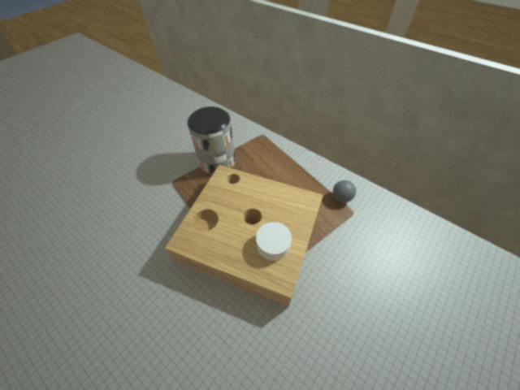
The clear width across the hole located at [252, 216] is 1 inch.
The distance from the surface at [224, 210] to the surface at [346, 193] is 8 inches.
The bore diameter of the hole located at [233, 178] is 1 inch.
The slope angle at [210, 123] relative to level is 0 degrees.
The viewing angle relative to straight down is 36 degrees.
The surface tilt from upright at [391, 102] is 0 degrees.
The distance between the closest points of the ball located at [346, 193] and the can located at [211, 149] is 8 inches.
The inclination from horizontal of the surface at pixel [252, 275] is 0 degrees.
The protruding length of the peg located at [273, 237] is 1 inch.
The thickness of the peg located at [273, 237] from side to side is 2 inches.
